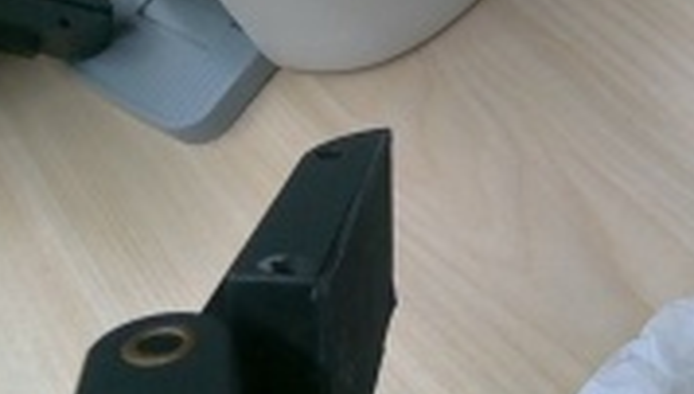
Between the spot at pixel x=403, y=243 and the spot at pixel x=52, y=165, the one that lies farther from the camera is the spot at pixel x=52, y=165.
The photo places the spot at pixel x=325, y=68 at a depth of 26 centimeters.
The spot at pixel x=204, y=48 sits 27 centimeters from the camera.
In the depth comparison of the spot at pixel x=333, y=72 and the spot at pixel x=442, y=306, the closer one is the spot at pixel x=442, y=306.
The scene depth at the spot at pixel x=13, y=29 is 26 centimeters.
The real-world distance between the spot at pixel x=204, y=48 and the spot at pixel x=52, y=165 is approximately 6 centimeters.
